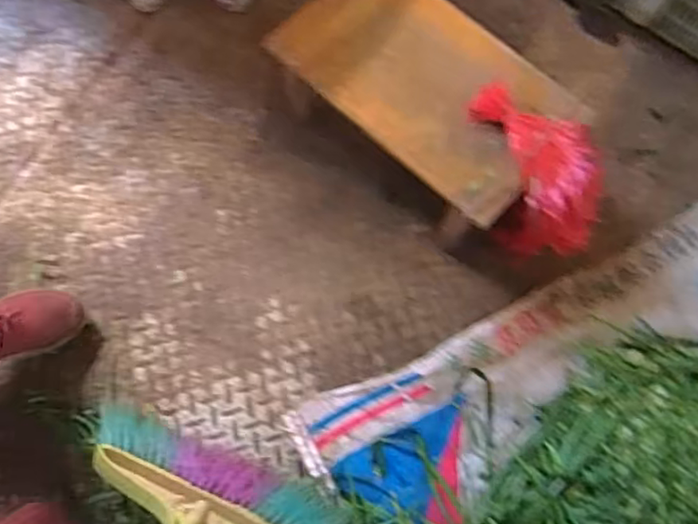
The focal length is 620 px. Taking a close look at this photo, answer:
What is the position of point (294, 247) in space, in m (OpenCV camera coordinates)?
(-0.094, -0.025, 1.067)

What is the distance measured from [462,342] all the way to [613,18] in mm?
714

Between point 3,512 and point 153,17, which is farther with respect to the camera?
point 153,17

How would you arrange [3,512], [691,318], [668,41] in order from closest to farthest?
[3,512]
[691,318]
[668,41]

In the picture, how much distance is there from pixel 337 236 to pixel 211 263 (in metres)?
0.22

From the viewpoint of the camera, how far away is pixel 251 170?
3.605 ft

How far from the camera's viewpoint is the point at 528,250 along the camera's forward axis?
1062 millimetres

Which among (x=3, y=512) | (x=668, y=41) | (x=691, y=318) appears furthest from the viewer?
(x=668, y=41)

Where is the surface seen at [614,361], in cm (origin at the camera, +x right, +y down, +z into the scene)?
(42.7, 16.1, 99.0)

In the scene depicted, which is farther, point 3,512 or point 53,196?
point 53,196

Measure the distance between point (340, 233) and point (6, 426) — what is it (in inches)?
24.26

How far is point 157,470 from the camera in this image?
2.608 ft

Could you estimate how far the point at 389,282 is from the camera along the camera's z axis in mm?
1039

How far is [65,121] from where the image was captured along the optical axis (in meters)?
1.12

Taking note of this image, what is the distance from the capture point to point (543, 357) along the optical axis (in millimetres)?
1009

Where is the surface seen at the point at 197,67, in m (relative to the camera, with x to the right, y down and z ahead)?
(-0.281, -0.362, 1.159)

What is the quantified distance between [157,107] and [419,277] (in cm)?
56.5

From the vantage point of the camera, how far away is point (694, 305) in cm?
102.6

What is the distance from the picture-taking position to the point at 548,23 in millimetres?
1206

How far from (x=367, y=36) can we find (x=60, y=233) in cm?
60.7

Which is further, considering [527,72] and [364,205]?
[364,205]

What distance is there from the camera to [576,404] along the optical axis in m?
0.96

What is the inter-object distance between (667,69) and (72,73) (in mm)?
1128
